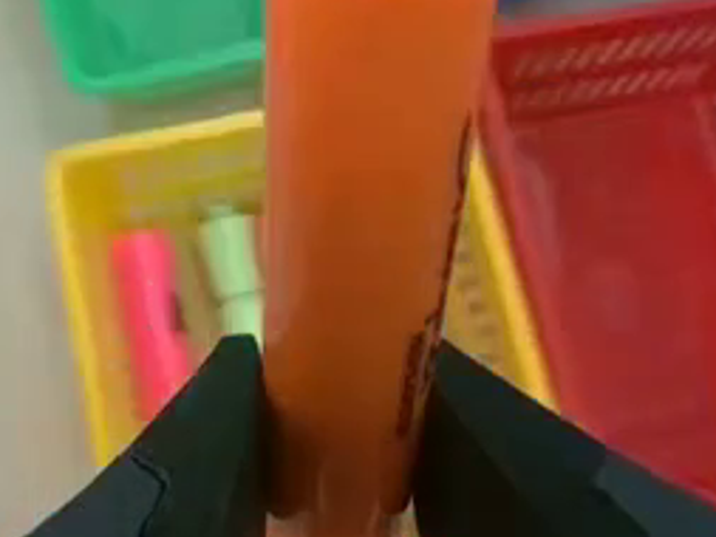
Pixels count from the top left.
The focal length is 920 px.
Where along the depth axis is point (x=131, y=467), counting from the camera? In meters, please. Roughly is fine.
0.07
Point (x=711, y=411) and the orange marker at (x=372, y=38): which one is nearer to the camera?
orange marker at (x=372, y=38)
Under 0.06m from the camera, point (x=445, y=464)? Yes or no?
No.
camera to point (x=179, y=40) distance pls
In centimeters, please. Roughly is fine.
29
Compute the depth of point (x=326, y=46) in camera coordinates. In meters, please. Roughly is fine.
0.06
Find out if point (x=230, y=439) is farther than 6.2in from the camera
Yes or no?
No.
